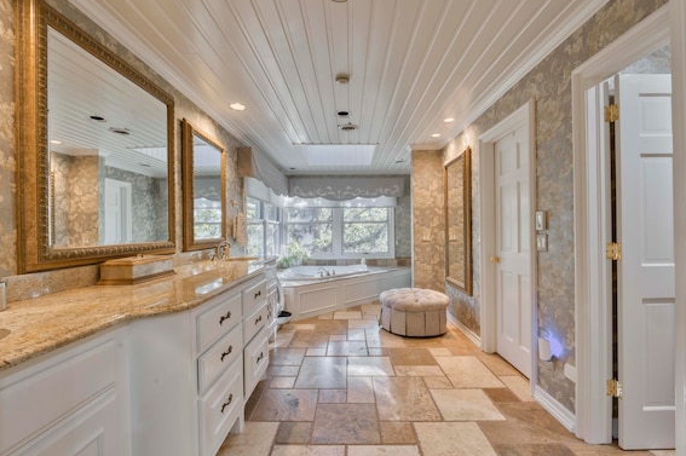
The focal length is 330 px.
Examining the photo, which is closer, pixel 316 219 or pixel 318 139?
pixel 318 139

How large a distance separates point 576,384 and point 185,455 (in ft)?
6.49

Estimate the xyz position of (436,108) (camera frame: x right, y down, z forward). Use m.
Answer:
(0.87, -1.12, 3.05)

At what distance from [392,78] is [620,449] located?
2.64 meters

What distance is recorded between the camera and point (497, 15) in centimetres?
173

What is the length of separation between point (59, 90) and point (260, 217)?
3.58 meters

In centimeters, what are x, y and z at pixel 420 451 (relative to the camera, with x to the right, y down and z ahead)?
(41, 119, 171)

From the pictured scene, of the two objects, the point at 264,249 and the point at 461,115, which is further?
the point at 264,249

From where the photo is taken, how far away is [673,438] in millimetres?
1667

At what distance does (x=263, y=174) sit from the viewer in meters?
4.35

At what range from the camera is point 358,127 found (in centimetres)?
358

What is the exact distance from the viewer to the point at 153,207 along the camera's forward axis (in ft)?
7.02

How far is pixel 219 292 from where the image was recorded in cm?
152

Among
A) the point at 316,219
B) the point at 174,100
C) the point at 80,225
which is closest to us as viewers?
the point at 80,225

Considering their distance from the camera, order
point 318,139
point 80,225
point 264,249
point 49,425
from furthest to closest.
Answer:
point 264,249
point 318,139
point 80,225
point 49,425

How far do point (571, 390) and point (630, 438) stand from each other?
0.31 meters

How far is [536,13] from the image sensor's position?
1.72m

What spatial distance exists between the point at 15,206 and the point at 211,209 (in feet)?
5.63

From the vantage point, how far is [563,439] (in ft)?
5.82

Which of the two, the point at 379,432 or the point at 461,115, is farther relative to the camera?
the point at 461,115

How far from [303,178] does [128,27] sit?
4306 millimetres

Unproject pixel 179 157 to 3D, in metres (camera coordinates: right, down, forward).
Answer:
(-1.24, -0.53, 2.50)

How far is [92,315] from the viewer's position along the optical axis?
1086 mm
